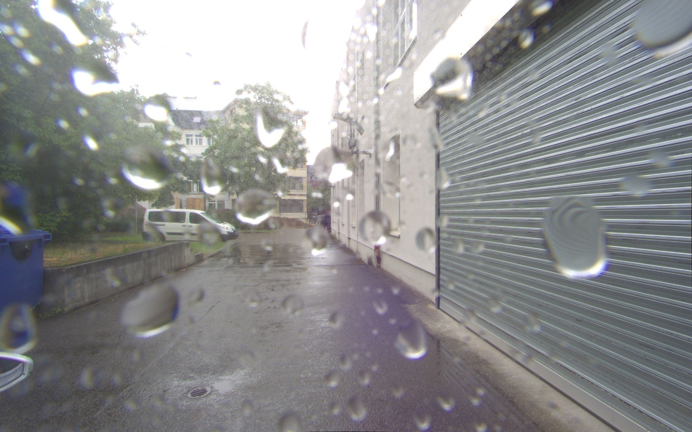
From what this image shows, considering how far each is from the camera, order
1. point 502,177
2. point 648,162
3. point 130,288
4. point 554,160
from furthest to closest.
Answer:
point 130,288 > point 502,177 > point 554,160 > point 648,162

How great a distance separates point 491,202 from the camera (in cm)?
417

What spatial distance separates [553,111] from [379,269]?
7.50 metres

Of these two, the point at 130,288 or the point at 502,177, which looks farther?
the point at 130,288

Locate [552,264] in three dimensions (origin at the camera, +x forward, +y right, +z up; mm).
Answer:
(3201, 1862, -361)

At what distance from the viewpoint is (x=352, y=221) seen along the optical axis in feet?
49.3

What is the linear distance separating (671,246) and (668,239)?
54 mm

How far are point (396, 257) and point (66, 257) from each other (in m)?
6.66

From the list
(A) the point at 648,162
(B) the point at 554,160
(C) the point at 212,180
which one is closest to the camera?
(A) the point at 648,162

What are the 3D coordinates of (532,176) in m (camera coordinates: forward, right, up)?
(3.35, 1.76, 0.42)

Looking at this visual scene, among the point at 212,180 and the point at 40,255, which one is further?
the point at 212,180

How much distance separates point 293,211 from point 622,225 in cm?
6626

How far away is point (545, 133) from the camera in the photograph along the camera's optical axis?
3.22 meters

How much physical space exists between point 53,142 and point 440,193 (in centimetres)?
919

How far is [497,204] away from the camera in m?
4.02

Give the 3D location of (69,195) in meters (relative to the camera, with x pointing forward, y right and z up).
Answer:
(9.82, -7.69, 0.73)

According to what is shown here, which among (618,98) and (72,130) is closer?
(618,98)

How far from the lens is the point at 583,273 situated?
110 inches

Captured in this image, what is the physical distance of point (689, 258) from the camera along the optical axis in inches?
80.9

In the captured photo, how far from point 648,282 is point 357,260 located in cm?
1019

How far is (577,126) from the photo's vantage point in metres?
2.87

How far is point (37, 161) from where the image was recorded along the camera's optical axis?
7.83m

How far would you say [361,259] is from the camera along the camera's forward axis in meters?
12.5
